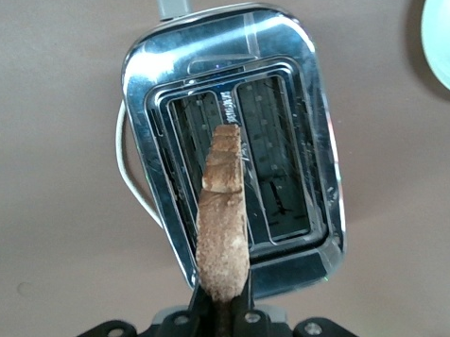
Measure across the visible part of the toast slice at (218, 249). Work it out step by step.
Real size ≈ 1.9 cm
Endpoints: (197, 249), (248, 249)
Size in the image = 248 − 197 = 51 px
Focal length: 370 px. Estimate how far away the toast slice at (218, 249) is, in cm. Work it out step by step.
Depth = focal length × real size ÷ size in the image = 370 × 1.9 ÷ 51 = 13.8 cm
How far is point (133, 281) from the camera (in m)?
0.512
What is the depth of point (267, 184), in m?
0.303
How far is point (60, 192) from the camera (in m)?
0.468
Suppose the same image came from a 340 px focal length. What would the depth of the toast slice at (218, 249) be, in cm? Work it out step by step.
Depth = focal length × real size ÷ size in the image = 340 × 1.9 ÷ 51 = 12.7 cm
